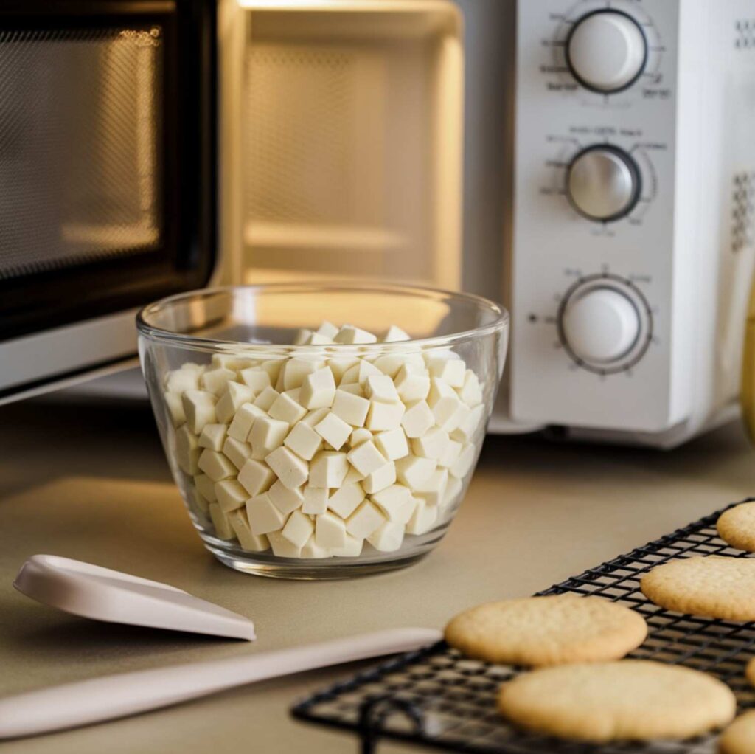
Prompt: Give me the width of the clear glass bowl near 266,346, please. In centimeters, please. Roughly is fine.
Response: ~16 centimeters

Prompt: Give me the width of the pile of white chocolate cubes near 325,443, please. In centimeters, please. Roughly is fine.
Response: ~14 centimeters

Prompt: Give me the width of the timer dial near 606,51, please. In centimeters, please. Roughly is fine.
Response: ~4 centimeters

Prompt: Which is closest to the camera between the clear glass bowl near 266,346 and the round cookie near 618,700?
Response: the round cookie

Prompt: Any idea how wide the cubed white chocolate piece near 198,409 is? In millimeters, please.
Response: ~15 millimeters

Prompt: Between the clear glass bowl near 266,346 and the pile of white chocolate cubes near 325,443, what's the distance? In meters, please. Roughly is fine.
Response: ~0.05 meters

